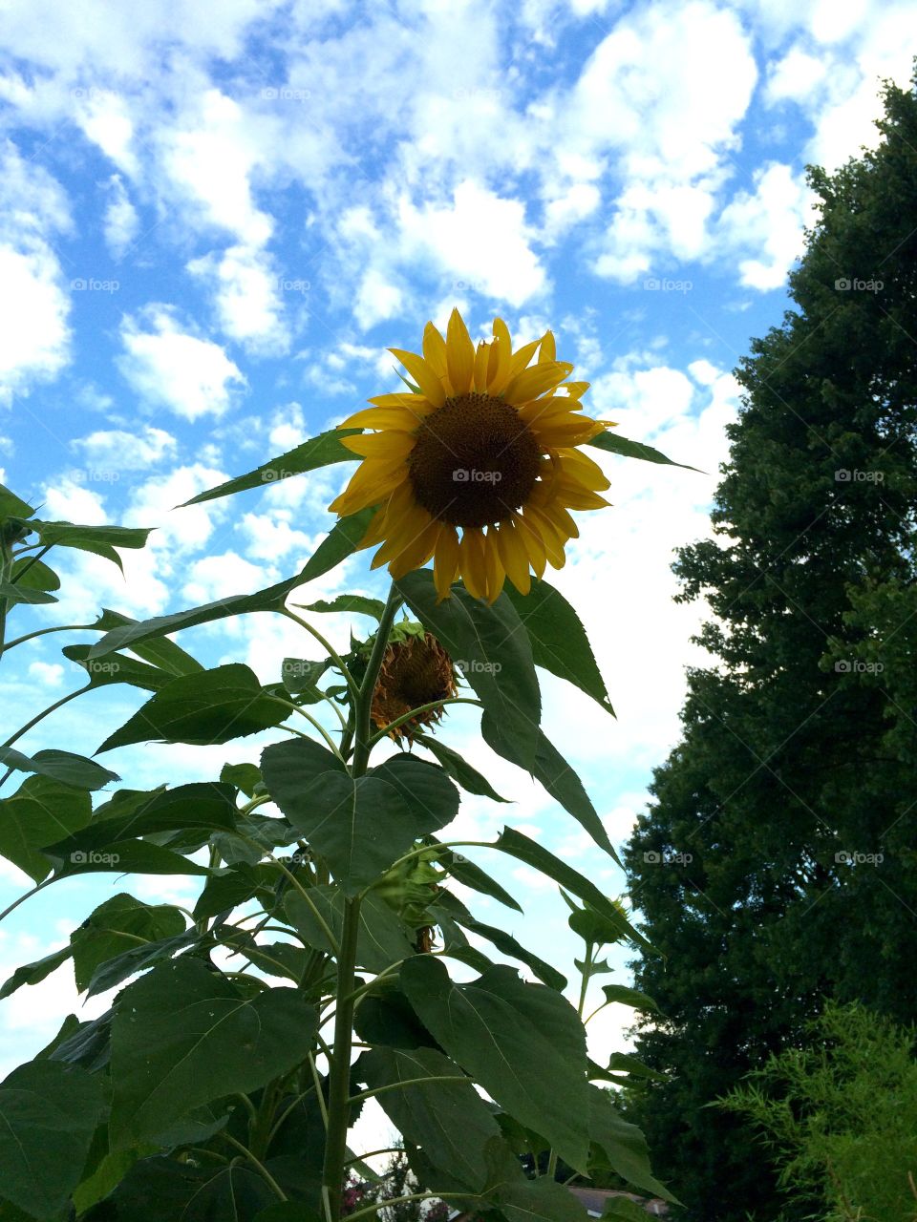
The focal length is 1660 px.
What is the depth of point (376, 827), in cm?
94.8
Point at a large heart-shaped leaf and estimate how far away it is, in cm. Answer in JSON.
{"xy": [197, 1043], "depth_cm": 95.5}
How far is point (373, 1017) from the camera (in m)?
1.127
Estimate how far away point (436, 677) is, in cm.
130.8
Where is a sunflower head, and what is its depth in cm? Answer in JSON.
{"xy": [475, 461], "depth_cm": 115.9}
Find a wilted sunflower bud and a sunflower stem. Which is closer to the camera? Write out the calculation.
Wilted sunflower bud: pixel (413, 684), depth ≈ 130.6 cm
Sunflower stem: pixel (351, 935), depth ≈ 104.9 cm
Compare the depths: 104.9 < 130.6
Closer: sunflower stem
